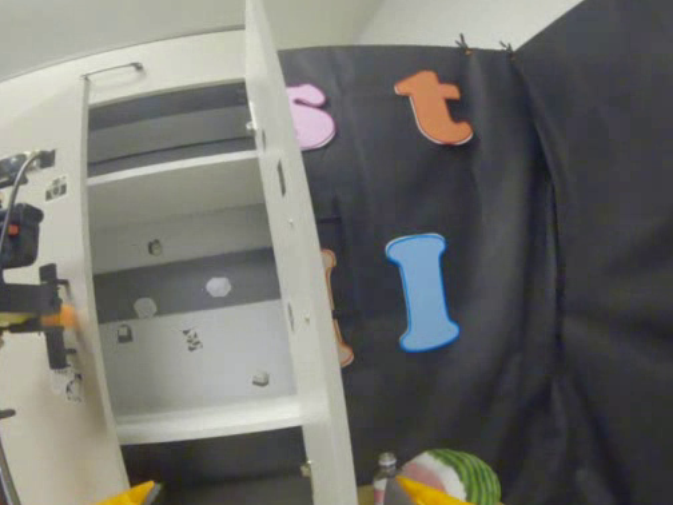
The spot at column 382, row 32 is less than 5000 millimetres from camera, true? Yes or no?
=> yes
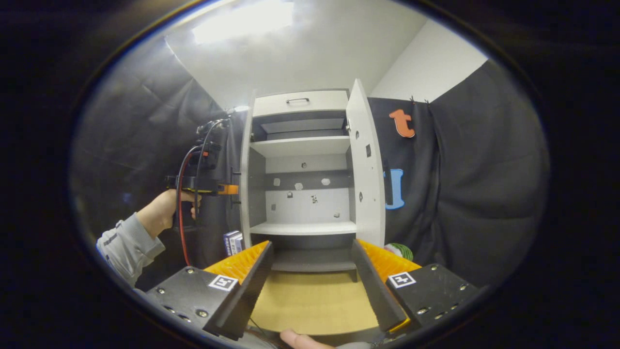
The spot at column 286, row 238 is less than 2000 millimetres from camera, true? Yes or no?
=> yes
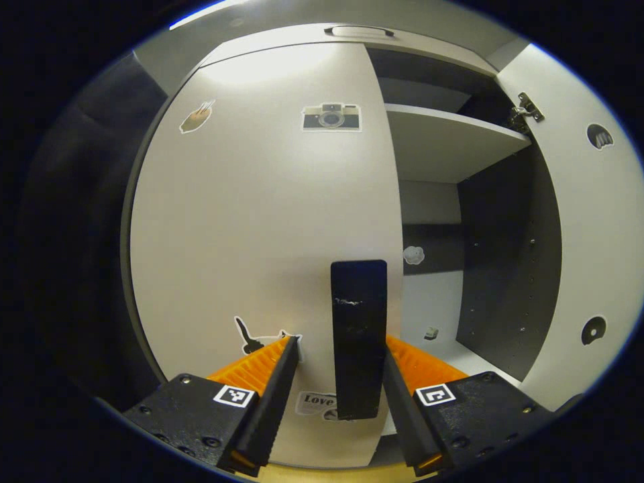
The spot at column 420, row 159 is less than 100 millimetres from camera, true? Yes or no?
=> no
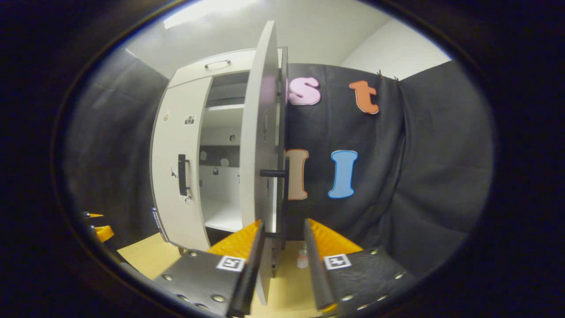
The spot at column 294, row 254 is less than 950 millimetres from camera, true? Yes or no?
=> yes
